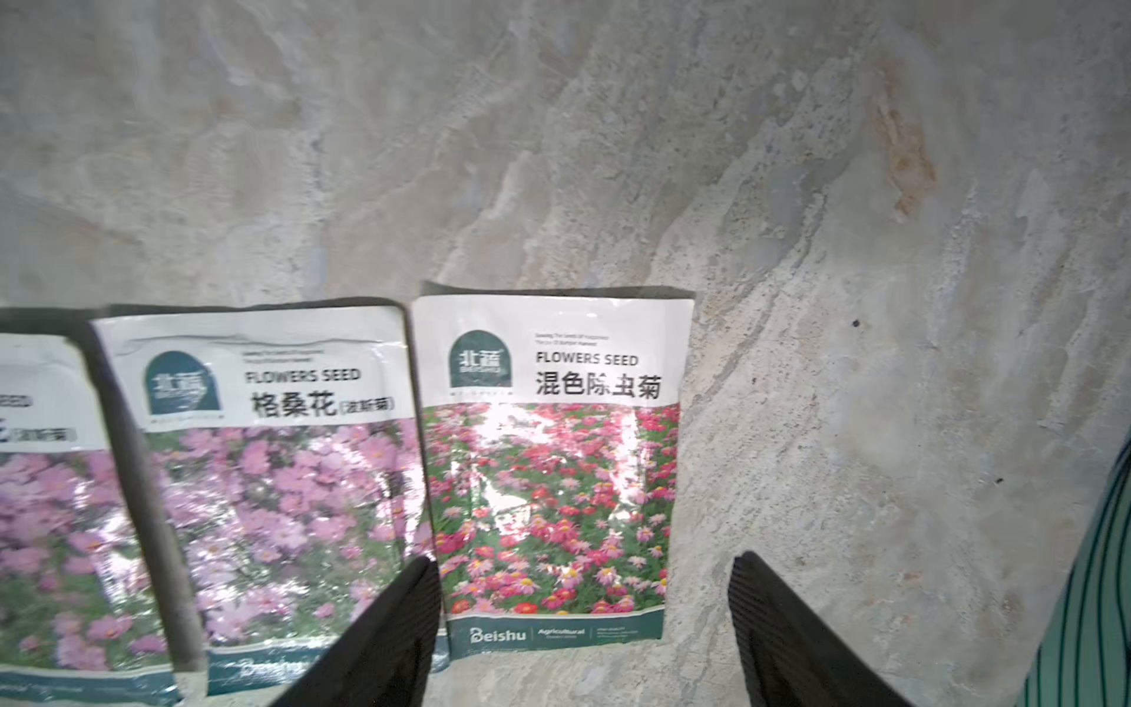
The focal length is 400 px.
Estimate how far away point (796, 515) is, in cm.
20.3
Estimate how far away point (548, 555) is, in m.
0.195
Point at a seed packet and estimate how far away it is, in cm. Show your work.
Pixel: (551, 379)
Edges: (427, 478), (675, 460)
Size in pixels = sqrt((675 - 427)**2 + (478 - 460)**2) = 249 px
True size ~ 11.4 cm
Distance from the camera = focal length * true size / size in pixels = 400 * 11.4 / 249 = 18.3 cm
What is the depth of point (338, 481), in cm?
17.5
